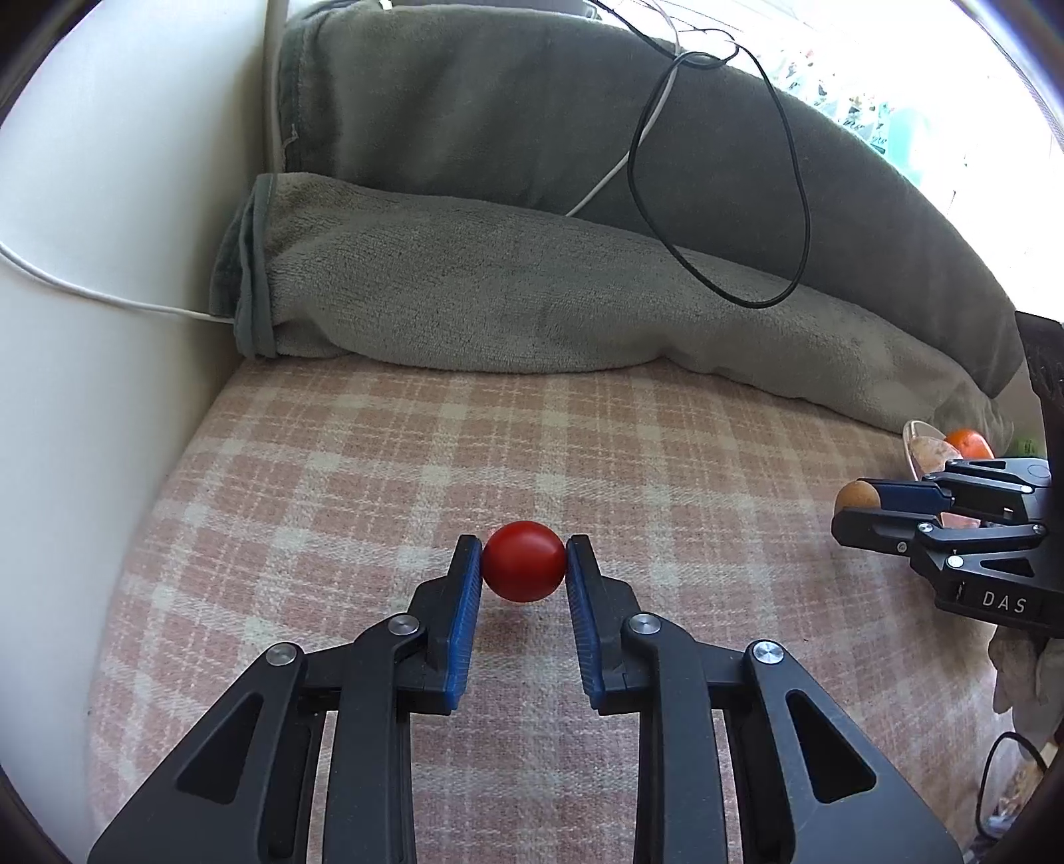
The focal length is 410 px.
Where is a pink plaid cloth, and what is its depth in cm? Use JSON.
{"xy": [373, 479], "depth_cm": 16.0}
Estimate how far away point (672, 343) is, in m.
0.218
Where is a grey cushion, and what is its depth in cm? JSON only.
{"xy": [505, 112], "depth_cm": 16.9}
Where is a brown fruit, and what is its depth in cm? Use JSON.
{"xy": [856, 496], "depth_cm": 14.4}
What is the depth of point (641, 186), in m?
0.197
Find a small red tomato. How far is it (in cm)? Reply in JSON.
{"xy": [525, 560], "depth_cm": 11.1}
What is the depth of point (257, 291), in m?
0.159
